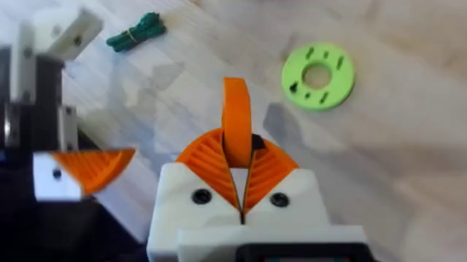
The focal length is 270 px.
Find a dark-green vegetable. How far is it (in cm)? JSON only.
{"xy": [135, 33], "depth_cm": 42.2}
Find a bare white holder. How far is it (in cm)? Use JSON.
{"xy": [66, 33], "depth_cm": 25.8}
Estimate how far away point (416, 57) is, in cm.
32.3
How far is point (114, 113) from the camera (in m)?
0.45
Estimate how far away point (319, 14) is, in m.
0.36
